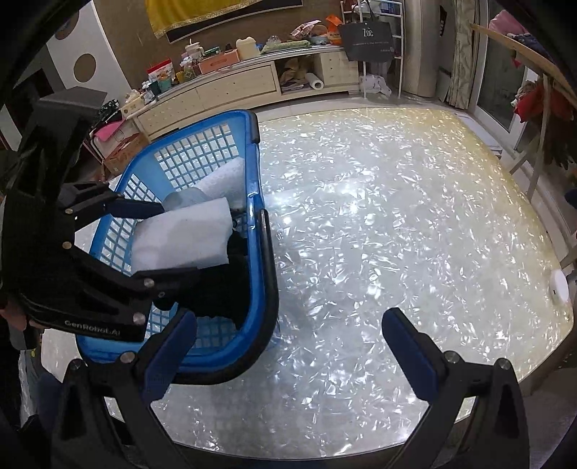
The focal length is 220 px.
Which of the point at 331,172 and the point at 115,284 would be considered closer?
the point at 115,284

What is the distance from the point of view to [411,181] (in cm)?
29.4

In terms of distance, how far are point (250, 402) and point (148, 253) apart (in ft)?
0.579

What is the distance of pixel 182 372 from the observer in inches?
3.49

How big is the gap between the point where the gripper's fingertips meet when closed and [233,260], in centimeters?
9.5

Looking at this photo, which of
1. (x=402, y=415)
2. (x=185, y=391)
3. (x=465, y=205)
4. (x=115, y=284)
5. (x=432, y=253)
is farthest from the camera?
(x=465, y=205)

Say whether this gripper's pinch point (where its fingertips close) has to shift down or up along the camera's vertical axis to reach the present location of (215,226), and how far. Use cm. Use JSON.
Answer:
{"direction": "up", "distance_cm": 5.2}

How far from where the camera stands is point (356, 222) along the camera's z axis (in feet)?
0.901

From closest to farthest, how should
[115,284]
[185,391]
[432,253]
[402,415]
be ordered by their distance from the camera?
[115,284]
[402,415]
[185,391]
[432,253]

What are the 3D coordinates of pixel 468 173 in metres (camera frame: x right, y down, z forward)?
(0.320, -0.129, 0.284)

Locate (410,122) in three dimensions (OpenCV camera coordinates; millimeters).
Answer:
(267, -273, 380)

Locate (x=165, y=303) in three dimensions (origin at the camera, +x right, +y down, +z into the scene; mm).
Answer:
(-108, 50, 164)

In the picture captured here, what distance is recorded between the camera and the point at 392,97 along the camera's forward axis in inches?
51.36

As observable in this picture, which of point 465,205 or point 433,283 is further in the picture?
point 465,205

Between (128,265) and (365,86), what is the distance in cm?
182.8

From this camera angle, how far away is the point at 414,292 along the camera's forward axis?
215 millimetres

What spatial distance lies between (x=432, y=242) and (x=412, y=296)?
0.079 metres

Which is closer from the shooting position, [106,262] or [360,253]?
[106,262]

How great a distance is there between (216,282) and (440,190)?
0.333 meters

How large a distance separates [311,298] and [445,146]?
39.3 cm

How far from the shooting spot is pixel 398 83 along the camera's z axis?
124.6cm

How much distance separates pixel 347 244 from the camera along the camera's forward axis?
26.1cm

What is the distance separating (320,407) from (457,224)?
28.6 centimetres

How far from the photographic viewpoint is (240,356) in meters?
0.091

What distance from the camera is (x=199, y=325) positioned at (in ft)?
0.769

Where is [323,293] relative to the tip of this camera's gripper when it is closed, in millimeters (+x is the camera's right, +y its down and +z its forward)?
(35, 16, 107)

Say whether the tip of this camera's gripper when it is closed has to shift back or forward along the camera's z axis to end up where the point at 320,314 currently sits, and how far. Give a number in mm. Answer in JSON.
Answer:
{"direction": "forward", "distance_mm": 95}
